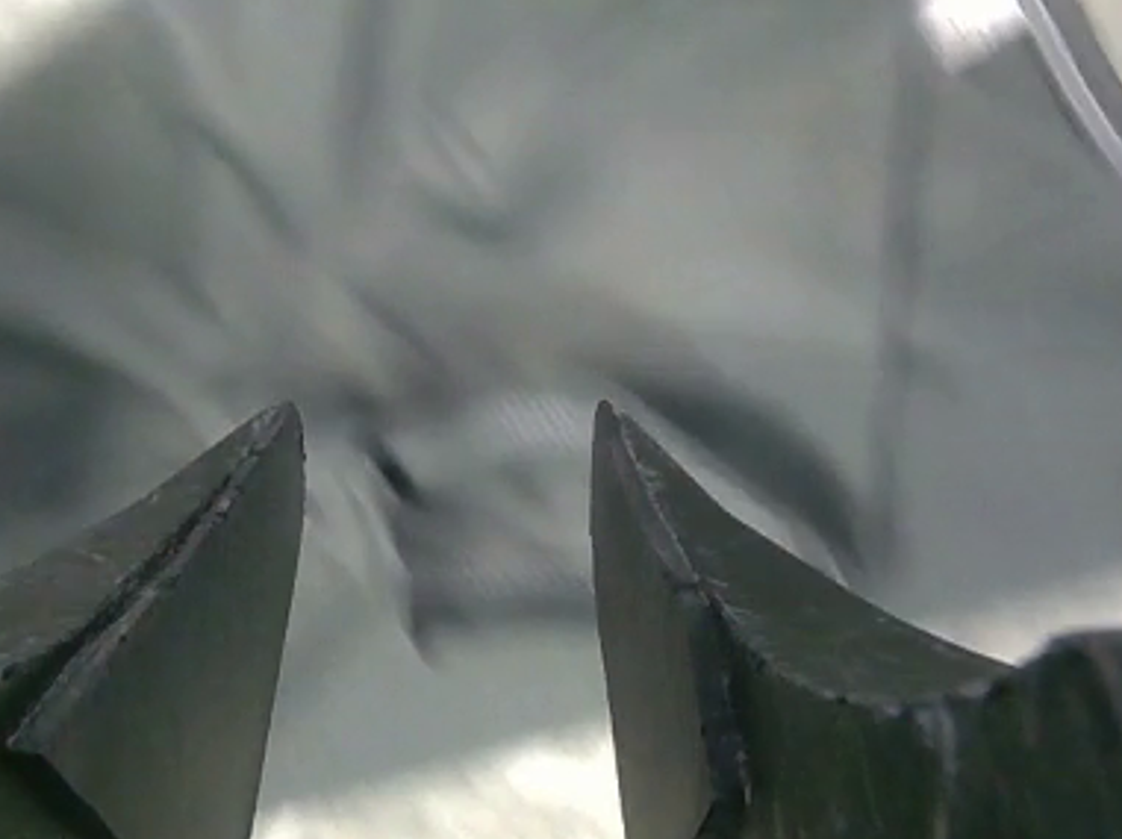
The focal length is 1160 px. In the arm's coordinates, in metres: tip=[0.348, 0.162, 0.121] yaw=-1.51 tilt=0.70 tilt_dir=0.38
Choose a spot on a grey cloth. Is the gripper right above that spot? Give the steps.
Grey cloth: at (561, 107)
Where the gripper would land: (594, 272)
Error right in the image ~ -0.007 m
Error up in the image ~ 0.035 m
Image right, in the arm's axes = (cos(yaw), sin(yaw)) = (cos(-1.51), sin(-1.51)) = (0.061, -0.998)
Image up, in the arm's axes = (-sin(yaw), cos(yaw)) = (0.998, 0.061)
Move = error right * image right + error up * image up = -0.007 * (0.061, -0.998) + 0.035 * (0.998, 0.061) = (0.035, 0.009) m
Goal = tip + move = (0.348, 0.162) + (0.035, 0.009) = (0.383, 0.171) m
Length of the move = sqrt(0.035**2 + 0.009**2) = 0.036 m
Lined up (within 0.02 m)? 0.036 >= 0.02, so no
